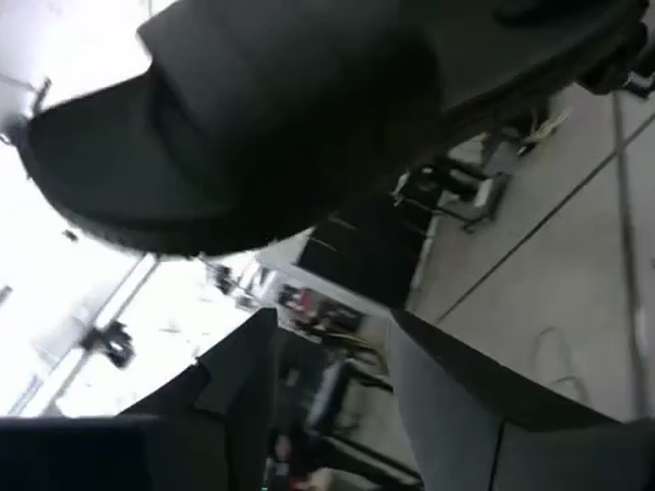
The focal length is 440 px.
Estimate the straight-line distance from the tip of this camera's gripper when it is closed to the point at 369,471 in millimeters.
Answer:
3281

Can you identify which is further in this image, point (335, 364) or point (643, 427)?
point (335, 364)

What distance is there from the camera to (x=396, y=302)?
18.913 ft

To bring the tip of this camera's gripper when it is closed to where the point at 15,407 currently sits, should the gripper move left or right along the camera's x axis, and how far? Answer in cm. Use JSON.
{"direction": "left", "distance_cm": 179.2}

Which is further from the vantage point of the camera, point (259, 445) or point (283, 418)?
point (283, 418)

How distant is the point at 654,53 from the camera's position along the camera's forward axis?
2.752ft

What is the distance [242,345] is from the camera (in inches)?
3.20

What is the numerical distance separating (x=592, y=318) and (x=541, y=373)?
0.430 metres

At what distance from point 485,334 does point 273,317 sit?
3659mm

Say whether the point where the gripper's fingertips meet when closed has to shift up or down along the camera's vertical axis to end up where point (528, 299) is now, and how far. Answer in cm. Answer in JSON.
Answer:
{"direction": "down", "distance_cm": 34.7}

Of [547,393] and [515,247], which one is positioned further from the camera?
[515,247]

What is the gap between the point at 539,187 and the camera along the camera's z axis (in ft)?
12.355

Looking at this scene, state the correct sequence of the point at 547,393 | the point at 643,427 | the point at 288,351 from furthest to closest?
the point at 288,351
the point at 547,393
the point at 643,427

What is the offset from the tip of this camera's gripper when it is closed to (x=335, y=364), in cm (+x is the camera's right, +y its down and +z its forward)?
(4.5, 82.2, 301.7)

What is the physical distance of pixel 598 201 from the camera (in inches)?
112.03

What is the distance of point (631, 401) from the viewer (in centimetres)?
189.9

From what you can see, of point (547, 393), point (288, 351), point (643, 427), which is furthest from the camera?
point (288, 351)

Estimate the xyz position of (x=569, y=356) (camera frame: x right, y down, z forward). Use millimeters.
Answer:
(1269, 587, 2414)

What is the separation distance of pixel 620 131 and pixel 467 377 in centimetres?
353.0

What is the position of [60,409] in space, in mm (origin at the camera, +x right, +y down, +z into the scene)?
(-2051, 1265, 3211)

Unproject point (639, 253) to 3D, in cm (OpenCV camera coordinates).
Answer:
(152.6, 3.7, 227.9)

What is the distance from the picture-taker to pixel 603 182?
289.4cm

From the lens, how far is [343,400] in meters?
3.068

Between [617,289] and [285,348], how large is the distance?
2026 millimetres

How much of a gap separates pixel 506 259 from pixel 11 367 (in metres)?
3.553

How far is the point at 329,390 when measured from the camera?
119.20 inches

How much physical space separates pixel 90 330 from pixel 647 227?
301.0 cm
